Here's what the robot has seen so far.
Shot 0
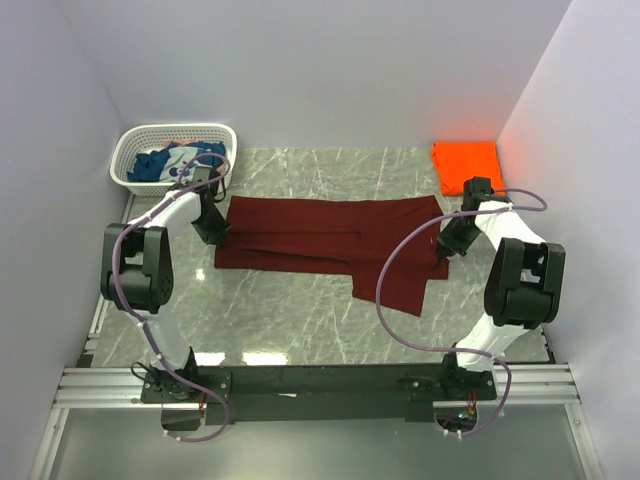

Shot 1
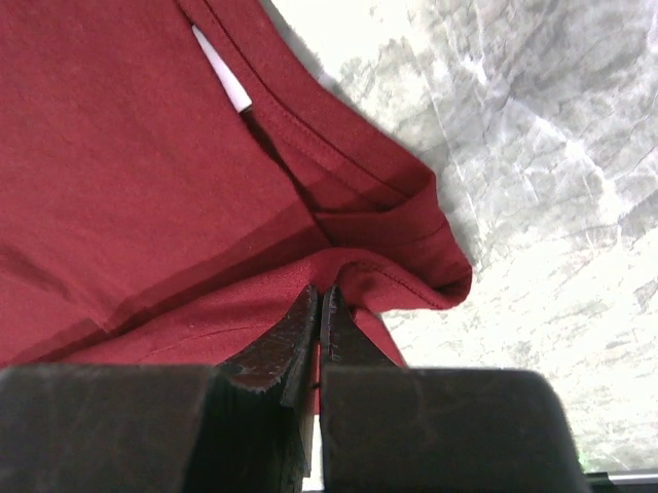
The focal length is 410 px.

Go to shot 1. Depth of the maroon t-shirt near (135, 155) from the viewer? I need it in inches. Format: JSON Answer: {"estimate_in": 6.8}
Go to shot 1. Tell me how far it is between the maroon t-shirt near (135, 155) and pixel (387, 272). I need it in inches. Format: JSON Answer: {"estimate_in": 4.7}
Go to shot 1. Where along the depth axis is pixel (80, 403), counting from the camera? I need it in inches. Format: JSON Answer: {"estimate_in": 1.3}
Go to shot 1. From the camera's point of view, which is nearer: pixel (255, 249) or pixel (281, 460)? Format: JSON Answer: {"estimate": "pixel (281, 460)"}
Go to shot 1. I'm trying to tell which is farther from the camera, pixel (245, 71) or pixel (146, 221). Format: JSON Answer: {"estimate": "pixel (146, 221)"}
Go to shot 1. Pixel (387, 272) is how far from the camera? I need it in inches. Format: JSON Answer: {"estimate_in": 6.9}
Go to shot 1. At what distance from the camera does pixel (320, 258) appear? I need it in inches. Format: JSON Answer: {"estimate_in": 6.8}
